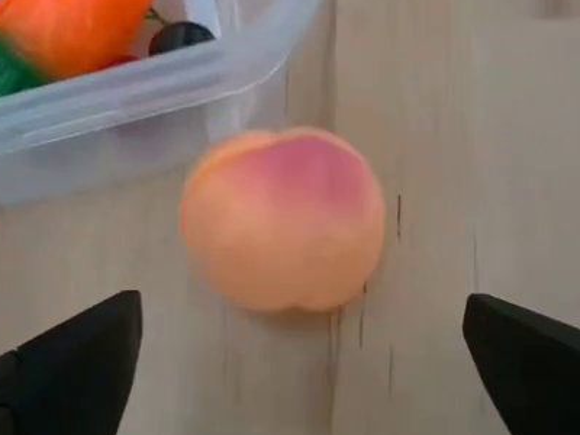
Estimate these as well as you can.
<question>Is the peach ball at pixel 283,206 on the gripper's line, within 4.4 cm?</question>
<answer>Yes</answer>
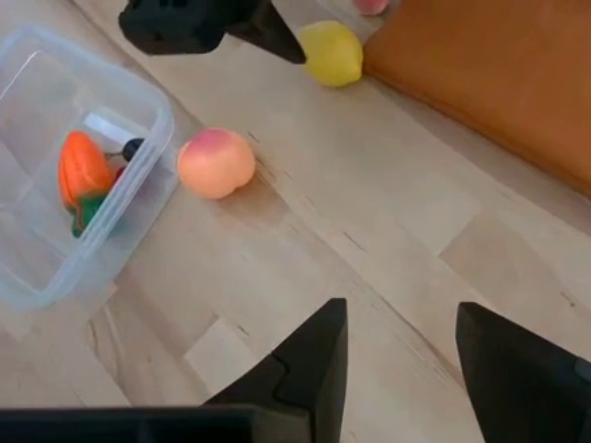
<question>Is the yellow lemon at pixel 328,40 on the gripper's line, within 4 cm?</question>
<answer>No</answer>
